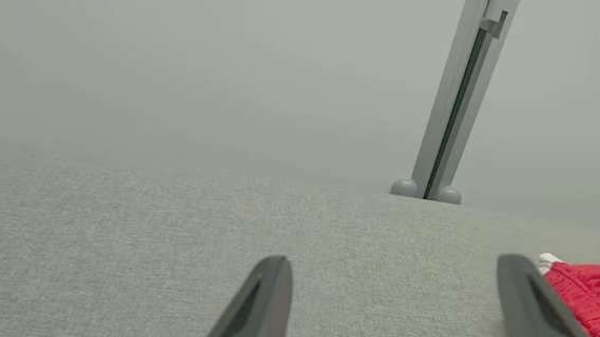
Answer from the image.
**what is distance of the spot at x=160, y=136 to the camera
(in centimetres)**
Around 74.3 centimetres.

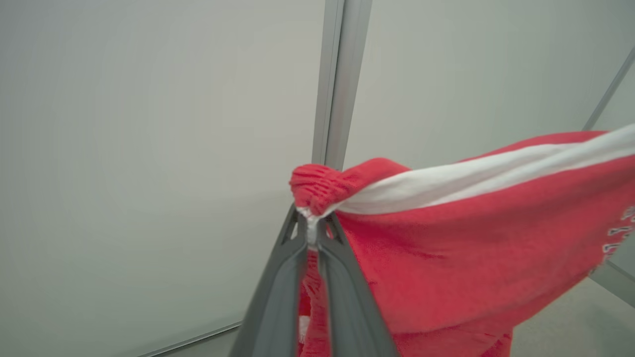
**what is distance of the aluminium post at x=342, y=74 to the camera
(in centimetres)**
Around 39.5 centimetres.

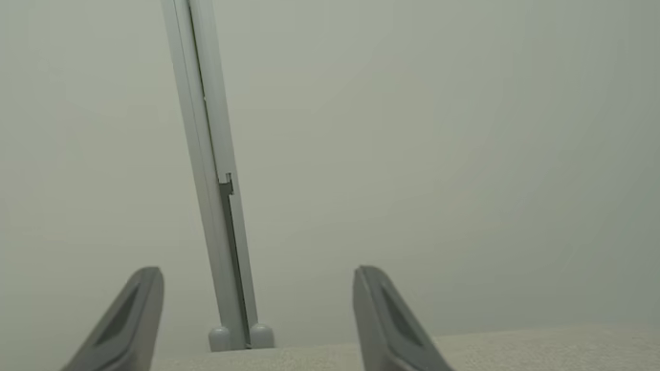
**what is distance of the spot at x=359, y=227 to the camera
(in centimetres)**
Around 74.4 centimetres.

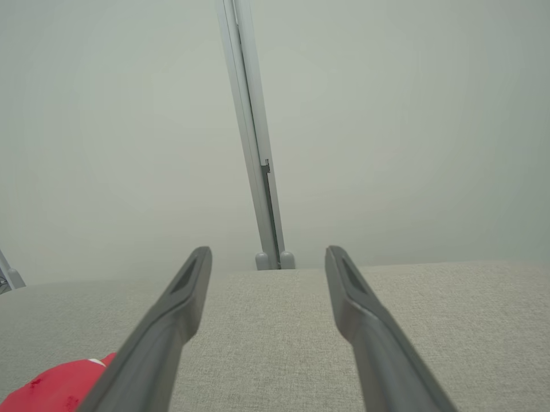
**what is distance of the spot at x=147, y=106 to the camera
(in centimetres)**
Around 70.3 centimetres.

